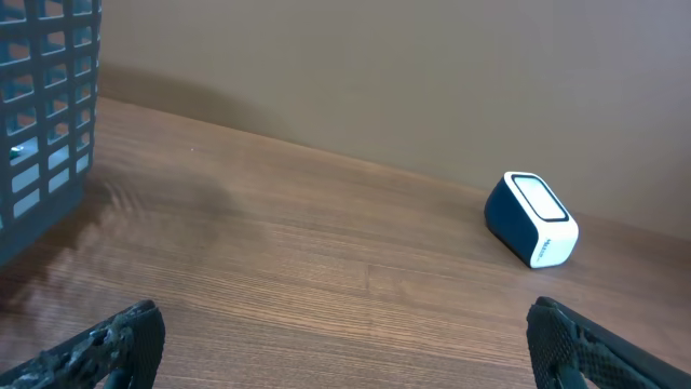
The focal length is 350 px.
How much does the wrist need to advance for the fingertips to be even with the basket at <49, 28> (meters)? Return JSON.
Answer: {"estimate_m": 0.183}
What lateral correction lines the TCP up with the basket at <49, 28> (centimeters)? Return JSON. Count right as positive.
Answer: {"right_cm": -19.6}
